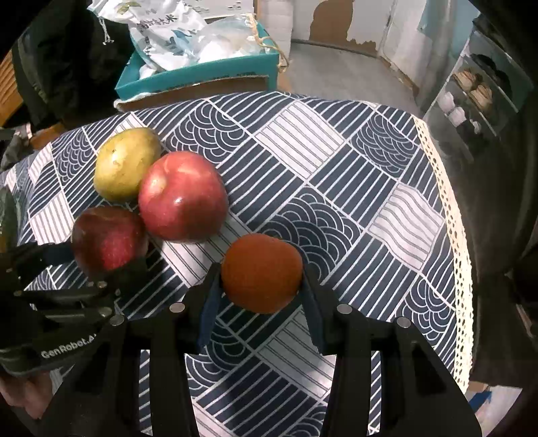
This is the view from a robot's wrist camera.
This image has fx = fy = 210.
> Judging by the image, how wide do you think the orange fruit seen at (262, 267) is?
4.1 cm
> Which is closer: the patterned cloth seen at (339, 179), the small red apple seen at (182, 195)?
the small red apple
